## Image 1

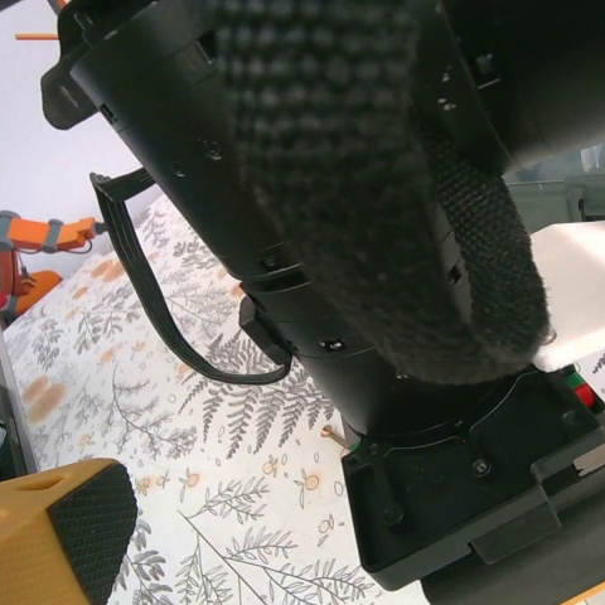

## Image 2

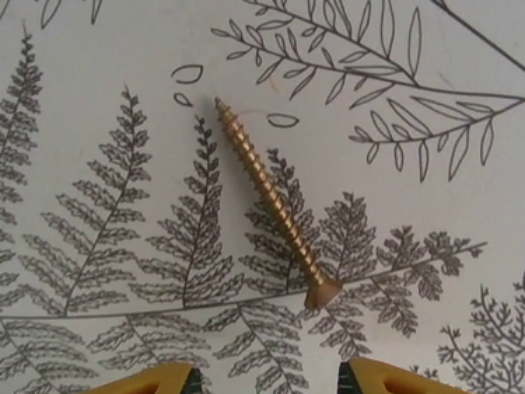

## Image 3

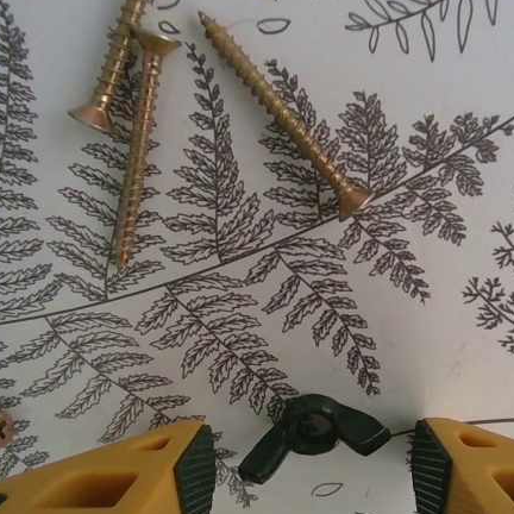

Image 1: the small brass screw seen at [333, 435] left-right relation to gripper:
left
